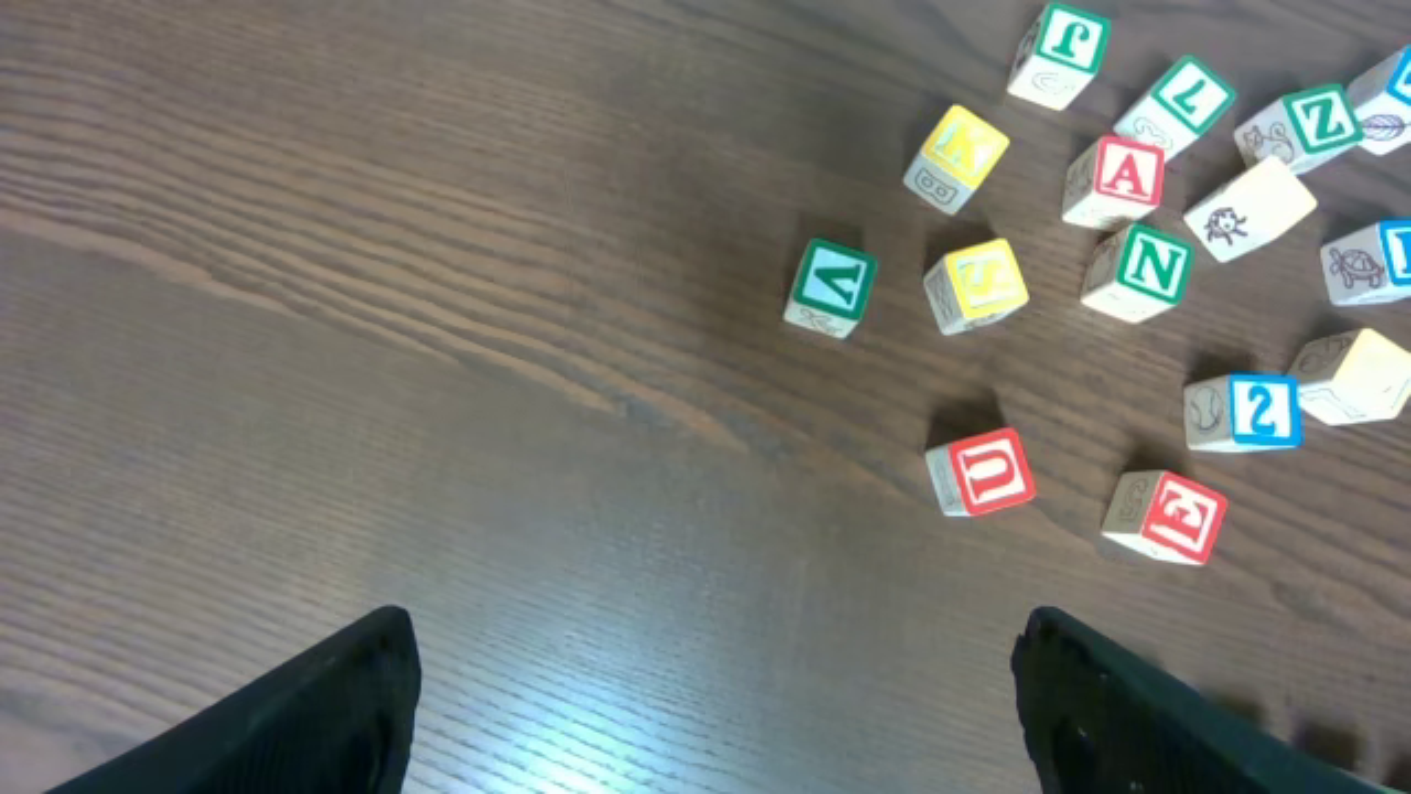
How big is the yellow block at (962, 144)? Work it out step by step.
Physical size ≈ 2.9 cm
Endpoints: (938, 127), (992, 165)
Apparent size = sqrt((992 - 938)^2 + (165 - 127)^2) = 66 px
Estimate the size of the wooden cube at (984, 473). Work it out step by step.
Physical size ≈ 3.7 cm
Endpoints: (936, 488), (1025, 462)
Apparent size = sqrt((1025 - 936)^2 + (488 - 462)^2) = 93 px
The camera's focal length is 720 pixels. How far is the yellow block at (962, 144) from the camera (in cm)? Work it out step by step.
Distance from the camera = focal length * physical size / apparent size = 720 * 2.9 / 66 = 31.6 cm
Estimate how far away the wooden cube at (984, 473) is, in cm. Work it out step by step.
Distance from the camera = focal length * physical size / apparent size = 720 * 3.7 / 93 = 28.6 cm
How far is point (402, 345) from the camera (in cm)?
32.5
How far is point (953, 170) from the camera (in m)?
0.31
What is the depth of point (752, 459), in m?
0.32
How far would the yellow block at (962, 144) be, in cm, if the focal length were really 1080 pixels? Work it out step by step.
Distance from the camera = focal length * physical size / apparent size = 1080 * 2.9 / 66 = 47.5 cm
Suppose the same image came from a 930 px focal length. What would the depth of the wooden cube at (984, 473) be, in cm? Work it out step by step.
Distance from the camera = focal length * physical size / apparent size = 930 * 3.7 / 93 = 37.0 cm
